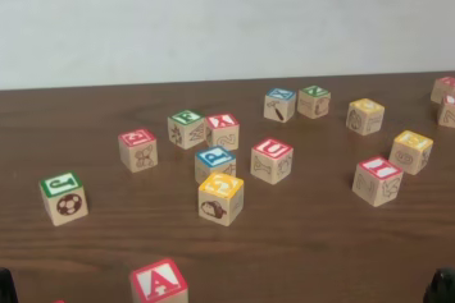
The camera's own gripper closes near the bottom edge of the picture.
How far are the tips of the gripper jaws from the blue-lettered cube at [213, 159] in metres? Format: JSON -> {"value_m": 0.291}
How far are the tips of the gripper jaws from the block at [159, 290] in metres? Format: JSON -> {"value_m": 0.179}
